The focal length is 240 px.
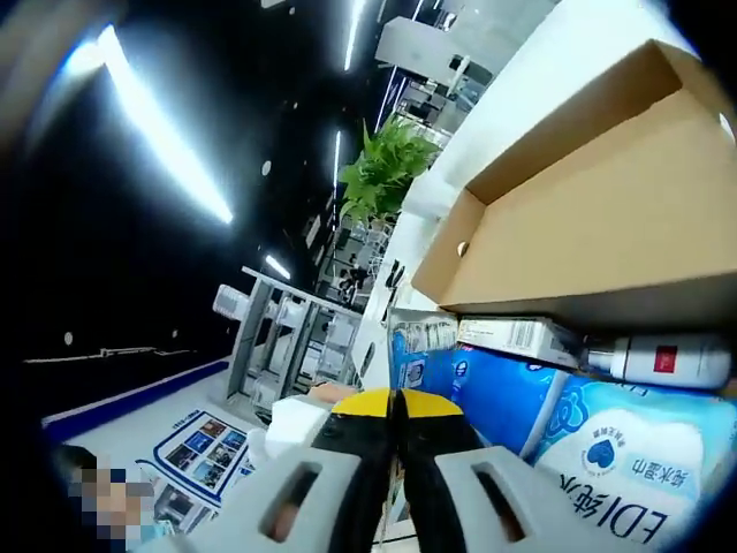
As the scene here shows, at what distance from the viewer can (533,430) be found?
0.370 feet

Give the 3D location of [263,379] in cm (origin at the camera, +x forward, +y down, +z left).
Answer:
(218.0, 104.6, 133.4)

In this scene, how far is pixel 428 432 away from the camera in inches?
2.76

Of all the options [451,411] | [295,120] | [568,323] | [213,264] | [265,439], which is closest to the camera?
[451,411]

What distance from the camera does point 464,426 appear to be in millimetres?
72

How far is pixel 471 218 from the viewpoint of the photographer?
0.286m

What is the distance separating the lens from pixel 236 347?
1932 millimetres

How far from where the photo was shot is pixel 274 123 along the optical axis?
2316mm

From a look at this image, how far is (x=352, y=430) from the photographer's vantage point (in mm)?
70

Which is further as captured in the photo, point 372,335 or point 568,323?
point 372,335

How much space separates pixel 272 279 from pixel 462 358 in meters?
2.238

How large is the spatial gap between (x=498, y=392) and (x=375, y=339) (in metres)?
0.853

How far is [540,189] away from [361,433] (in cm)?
22.9

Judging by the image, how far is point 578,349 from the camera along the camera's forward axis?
0.429 feet

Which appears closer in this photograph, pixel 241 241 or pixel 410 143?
pixel 410 143

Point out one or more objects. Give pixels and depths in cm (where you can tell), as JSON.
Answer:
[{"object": "green plant", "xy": [385, 161], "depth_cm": 60.4}, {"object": "white bottle", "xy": [662, 360]}]

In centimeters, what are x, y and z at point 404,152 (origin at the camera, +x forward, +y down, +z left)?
(60.1, -35.6, -4.6)

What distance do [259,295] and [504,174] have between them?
240.5 centimetres
